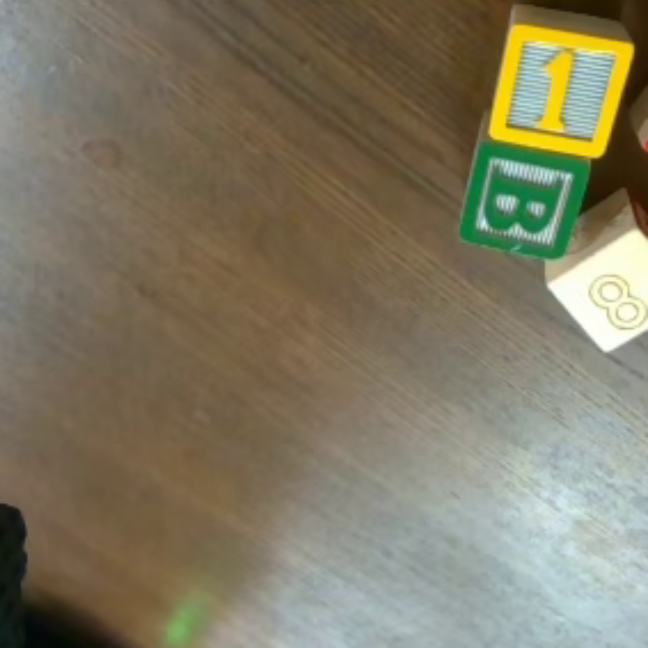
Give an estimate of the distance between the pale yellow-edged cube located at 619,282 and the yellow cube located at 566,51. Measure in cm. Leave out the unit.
6.6
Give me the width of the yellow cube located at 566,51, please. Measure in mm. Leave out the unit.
30
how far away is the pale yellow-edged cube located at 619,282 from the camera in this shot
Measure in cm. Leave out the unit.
20.7
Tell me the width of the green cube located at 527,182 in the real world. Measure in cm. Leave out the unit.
3.0
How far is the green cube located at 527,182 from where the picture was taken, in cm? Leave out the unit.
19.7
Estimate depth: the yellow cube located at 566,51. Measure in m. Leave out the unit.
0.180
